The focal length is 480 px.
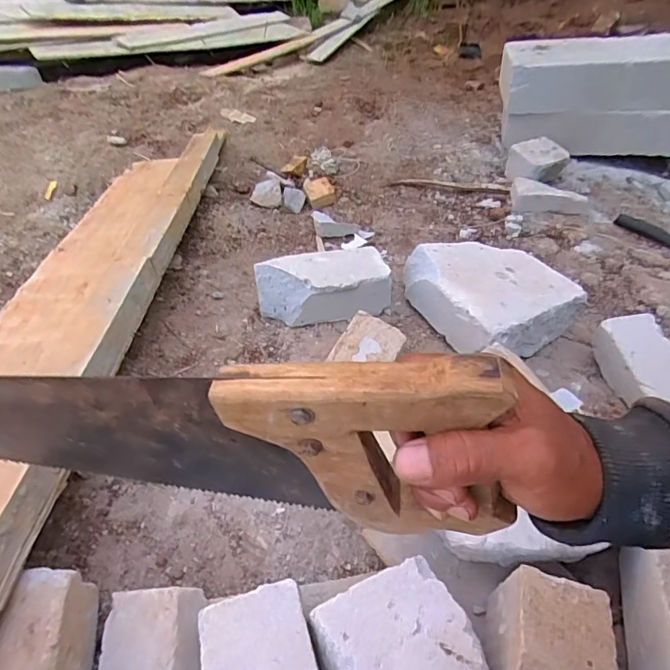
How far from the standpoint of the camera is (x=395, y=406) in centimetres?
21.5

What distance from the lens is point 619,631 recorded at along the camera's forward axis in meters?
0.466

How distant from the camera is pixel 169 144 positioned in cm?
116.7

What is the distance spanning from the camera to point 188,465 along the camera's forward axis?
287 mm

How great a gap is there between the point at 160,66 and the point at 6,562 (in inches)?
70.84

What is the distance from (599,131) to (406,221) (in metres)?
0.473

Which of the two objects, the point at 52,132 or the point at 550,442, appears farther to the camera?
the point at 52,132

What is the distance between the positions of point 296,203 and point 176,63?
111.7 centimetres

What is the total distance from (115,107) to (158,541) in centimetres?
125.2

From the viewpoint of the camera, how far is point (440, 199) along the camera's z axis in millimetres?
1053

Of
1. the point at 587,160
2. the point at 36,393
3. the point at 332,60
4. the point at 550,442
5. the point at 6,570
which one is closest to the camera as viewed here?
the point at 550,442

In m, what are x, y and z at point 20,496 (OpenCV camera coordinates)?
(-0.251, 0.129, 0.383)

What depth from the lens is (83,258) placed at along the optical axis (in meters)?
0.747

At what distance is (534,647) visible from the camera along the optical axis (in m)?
0.362

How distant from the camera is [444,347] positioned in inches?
28.41

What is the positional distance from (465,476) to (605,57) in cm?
112.1

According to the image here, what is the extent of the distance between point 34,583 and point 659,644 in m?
0.515

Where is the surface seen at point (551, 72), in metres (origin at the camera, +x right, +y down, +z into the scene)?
(0.450, -0.548, 1.000)

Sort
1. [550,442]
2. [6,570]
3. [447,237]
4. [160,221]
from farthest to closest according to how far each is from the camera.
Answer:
[447,237] > [160,221] > [6,570] > [550,442]

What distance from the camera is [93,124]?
47.60 inches

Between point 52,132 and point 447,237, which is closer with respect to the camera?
point 447,237

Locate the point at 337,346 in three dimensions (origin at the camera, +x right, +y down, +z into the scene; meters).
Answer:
(0.003, 0.014, 0.597)

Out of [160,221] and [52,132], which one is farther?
[52,132]
